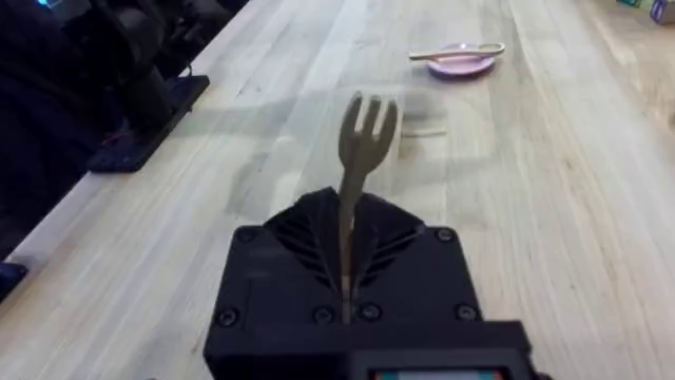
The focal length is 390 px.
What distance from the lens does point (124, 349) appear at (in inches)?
10.75

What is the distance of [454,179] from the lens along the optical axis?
0.335m

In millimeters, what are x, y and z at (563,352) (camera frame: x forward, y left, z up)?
(220, -126, -96)

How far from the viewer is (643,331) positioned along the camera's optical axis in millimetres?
220

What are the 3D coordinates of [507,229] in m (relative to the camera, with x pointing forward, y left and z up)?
(0.287, -0.123, -0.034)

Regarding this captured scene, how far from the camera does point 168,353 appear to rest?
265 millimetres

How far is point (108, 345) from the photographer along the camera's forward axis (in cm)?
27.8

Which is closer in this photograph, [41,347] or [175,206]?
[41,347]

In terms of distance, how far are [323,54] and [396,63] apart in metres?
0.121

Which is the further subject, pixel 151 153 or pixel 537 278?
pixel 151 153

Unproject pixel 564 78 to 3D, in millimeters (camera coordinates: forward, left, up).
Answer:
(415, -239, 114)

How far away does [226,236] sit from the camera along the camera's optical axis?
1.098ft

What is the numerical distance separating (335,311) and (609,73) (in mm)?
437

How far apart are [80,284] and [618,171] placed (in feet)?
1.488

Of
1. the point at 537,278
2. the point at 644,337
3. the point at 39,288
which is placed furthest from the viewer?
the point at 39,288

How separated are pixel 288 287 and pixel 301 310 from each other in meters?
0.011

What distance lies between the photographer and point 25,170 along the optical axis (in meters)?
1.097

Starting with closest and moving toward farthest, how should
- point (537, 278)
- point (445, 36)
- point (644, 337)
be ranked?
point (644, 337) < point (537, 278) < point (445, 36)

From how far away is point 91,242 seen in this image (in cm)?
36.2

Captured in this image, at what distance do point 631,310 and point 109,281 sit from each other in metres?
0.379

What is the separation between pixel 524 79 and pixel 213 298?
1.265 ft

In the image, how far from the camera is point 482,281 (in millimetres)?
261

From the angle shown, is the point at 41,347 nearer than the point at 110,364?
No
